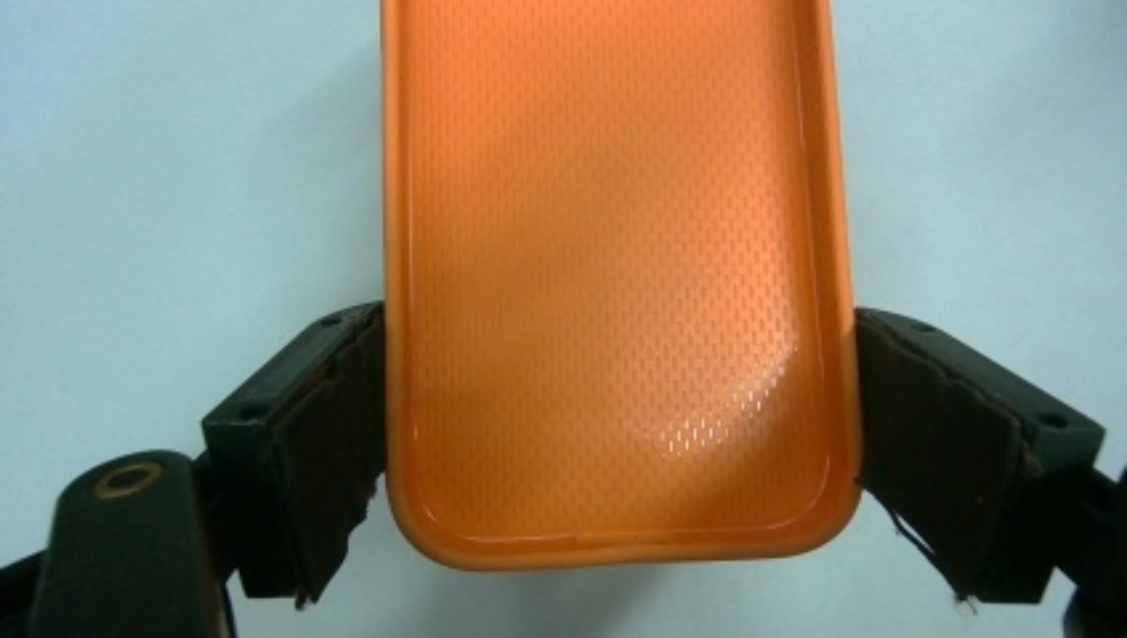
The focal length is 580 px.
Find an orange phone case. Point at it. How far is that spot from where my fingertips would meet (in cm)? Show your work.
Where the fingertips would meet: pixel (612, 358), depth ~ 11.4 cm
Orange phone case: pixel (617, 280), depth ~ 9.3 cm
Ahead = object depth - fingertip depth = 9.3 - 11.4 = -2.1 cm
Right of the fingertips ~ -0.1 cm
Down from the fingertips ~ -1.4 cm
Total distance = sqrt(ahead**2 + right**2 + down**2) = sqrt((-2.1)**2 + (-0.1)**2 + (-1.4)**2) = 2.5 cm
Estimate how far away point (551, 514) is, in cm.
8.7
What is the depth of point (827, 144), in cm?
8.8
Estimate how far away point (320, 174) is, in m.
0.184
